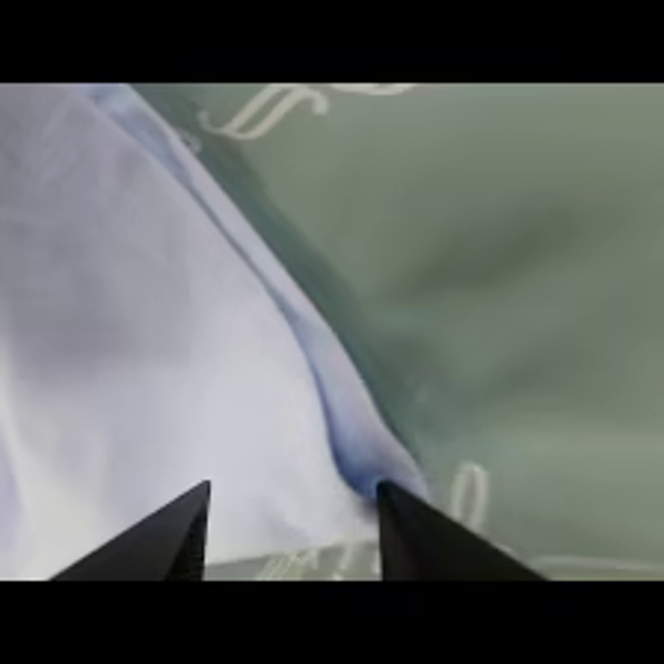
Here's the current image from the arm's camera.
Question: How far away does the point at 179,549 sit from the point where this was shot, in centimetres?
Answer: About 15.4 centimetres

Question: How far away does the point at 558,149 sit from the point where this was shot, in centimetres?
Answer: About 13.0 centimetres

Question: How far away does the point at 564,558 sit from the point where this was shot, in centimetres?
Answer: About 18.1 centimetres

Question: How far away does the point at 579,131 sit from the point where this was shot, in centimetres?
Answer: About 12.7 centimetres

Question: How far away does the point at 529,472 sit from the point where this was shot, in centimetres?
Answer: About 17.2 centimetres

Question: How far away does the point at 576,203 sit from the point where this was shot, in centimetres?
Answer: About 13.3 centimetres

